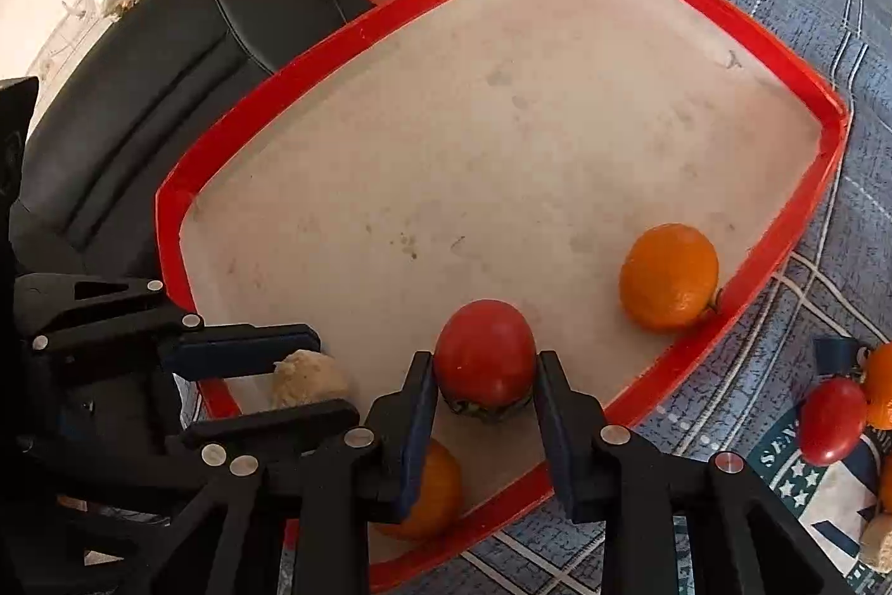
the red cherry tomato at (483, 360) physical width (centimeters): 2.9
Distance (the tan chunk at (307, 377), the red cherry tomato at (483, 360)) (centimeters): 5.9
